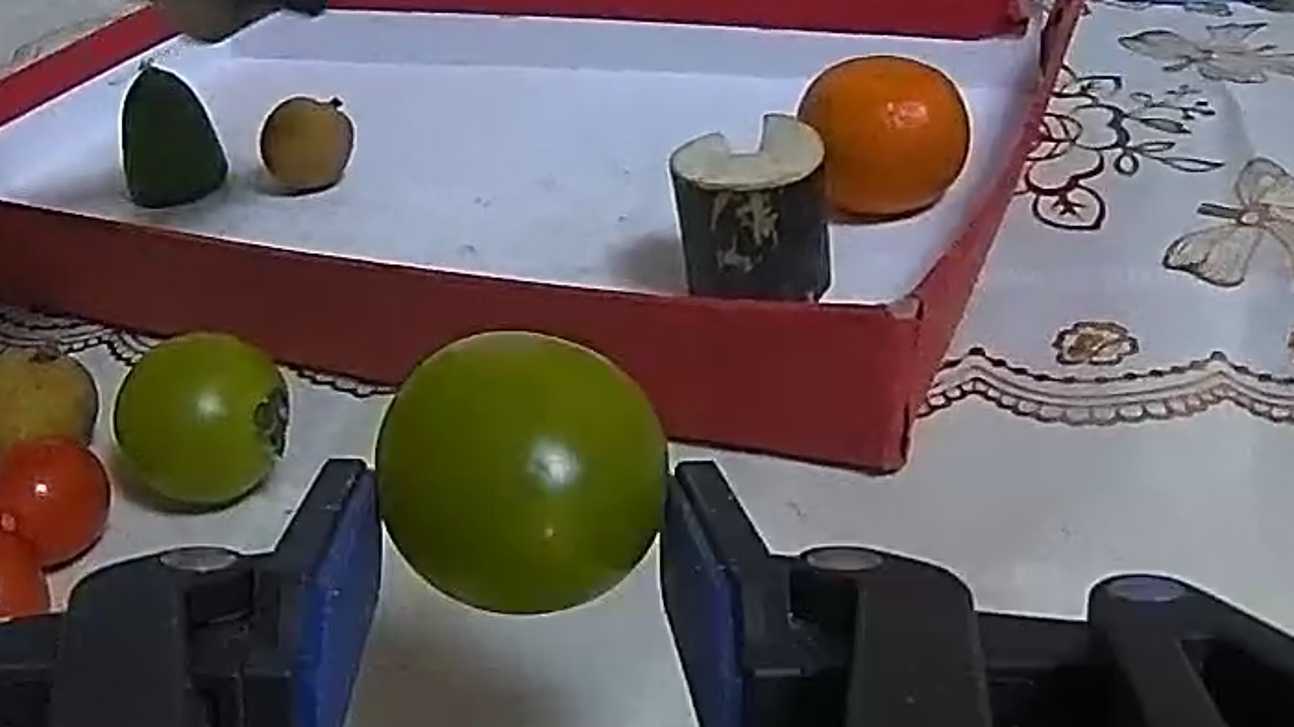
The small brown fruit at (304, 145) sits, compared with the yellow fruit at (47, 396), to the right in the photo.
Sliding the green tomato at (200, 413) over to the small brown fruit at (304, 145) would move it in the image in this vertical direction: up.
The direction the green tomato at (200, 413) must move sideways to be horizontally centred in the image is right.
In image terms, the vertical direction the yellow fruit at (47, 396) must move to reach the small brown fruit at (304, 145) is up.
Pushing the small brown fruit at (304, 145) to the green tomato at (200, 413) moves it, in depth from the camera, closer
